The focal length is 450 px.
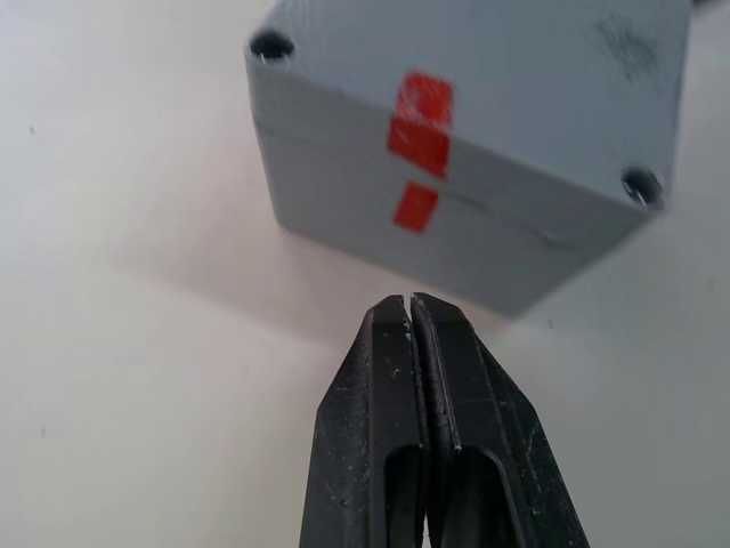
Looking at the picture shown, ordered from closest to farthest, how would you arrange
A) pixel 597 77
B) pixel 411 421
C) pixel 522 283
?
pixel 411 421, pixel 597 77, pixel 522 283

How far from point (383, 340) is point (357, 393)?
0.036 feet

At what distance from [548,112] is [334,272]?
6.5 centimetres

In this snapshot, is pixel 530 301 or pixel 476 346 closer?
pixel 476 346

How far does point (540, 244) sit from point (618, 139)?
0.02 metres

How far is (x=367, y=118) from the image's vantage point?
76 mm

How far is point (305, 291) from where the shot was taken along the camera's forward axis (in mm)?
116

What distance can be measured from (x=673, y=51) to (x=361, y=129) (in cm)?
6.5

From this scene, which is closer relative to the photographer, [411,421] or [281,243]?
[411,421]

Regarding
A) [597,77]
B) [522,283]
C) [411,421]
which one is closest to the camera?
[411,421]

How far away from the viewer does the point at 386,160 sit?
0.273 ft

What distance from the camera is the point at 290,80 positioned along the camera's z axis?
74 millimetres

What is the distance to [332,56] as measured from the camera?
2.91 inches

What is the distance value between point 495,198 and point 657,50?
0.148ft

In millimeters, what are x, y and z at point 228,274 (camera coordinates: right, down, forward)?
(-36, 1, 116)

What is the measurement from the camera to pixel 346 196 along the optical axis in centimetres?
9.8

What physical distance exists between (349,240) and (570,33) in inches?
2.56

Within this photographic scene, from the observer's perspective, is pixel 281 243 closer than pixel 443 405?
No

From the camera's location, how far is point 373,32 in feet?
0.25

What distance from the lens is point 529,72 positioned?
80 mm

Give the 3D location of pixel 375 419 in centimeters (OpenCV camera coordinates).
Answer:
(0.1, 2.0, 6.0)

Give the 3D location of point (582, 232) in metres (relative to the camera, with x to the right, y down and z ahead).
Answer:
(0.040, -0.007, 0.083)

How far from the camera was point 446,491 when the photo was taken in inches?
2.36
